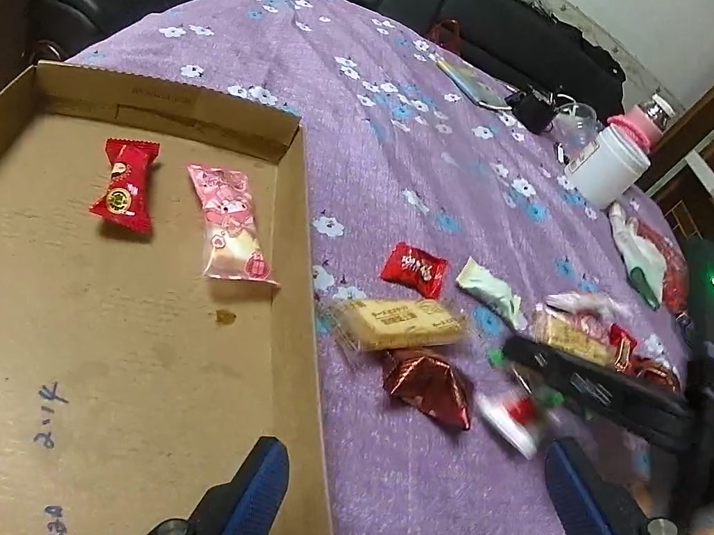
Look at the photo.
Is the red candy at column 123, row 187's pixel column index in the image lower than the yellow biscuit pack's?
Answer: yes
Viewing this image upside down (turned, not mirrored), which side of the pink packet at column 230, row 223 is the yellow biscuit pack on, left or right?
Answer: left
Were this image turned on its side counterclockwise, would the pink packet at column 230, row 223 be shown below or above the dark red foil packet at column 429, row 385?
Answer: below
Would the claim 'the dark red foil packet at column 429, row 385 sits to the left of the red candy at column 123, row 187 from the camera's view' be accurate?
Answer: no
